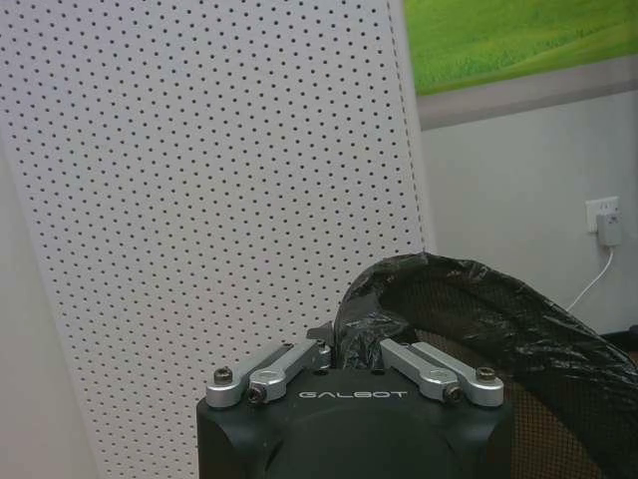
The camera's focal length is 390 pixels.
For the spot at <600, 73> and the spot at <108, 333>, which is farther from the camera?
the spot at <600, 73>
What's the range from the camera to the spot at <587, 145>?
39.1 inches
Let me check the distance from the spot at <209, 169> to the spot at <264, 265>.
5.5 inches
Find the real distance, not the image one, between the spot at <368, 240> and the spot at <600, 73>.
35.1 inches
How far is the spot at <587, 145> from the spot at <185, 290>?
40.7 inches
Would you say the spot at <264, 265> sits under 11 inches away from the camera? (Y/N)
N
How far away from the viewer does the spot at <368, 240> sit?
19.7 inches
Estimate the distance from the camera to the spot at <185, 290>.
20.6 inches
